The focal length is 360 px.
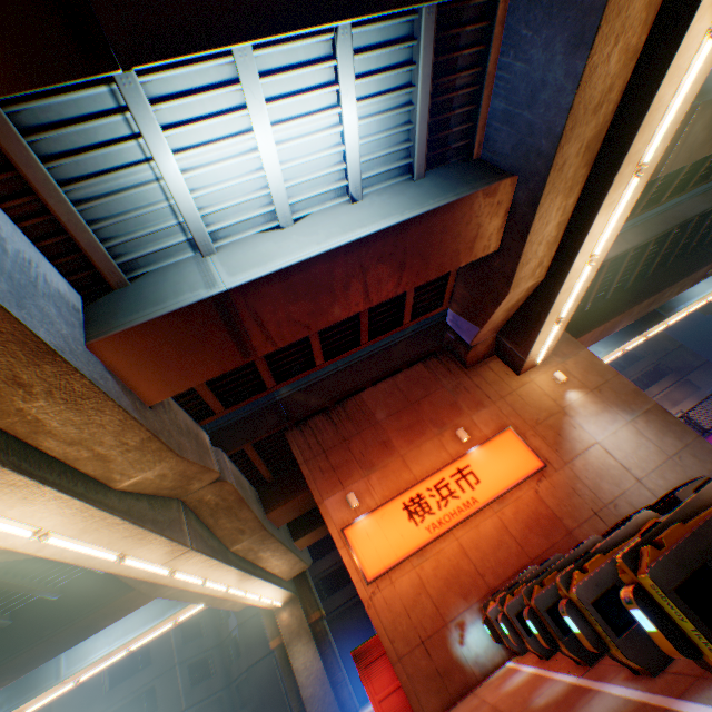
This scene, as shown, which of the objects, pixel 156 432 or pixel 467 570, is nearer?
pixel 156 432

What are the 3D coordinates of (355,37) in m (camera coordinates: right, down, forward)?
(-0.01, -5.72, 6.39)

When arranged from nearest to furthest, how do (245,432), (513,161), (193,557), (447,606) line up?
(513,161), (447,606), (193,557), (245,432)

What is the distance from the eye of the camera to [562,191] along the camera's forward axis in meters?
8.37

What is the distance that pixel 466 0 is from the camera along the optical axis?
681cm

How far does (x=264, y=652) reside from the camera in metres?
28.7

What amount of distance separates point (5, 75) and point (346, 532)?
11.5 m

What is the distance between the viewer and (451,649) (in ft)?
30.0

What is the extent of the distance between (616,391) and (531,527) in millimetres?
6438

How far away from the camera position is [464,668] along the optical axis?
29.2 ft

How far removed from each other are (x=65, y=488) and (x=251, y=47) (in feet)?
26.0

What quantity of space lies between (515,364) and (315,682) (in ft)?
64.4

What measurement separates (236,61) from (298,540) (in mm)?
20138

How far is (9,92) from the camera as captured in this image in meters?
3.82

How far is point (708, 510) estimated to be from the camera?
3.68m

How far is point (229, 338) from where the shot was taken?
7.57 metres

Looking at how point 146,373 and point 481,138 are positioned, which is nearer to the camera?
point 146,373

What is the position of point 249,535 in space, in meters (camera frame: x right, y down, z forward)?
(-3.99, 6.75, 13.38)

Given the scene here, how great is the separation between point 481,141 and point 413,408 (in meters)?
8.71

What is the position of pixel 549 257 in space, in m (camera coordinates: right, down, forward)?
(5.50, -2.80, 10.14)

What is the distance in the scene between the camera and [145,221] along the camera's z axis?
6.75 meters

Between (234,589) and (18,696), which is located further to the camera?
(18,696)

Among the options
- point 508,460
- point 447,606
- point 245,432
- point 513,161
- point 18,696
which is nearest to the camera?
point 513,161
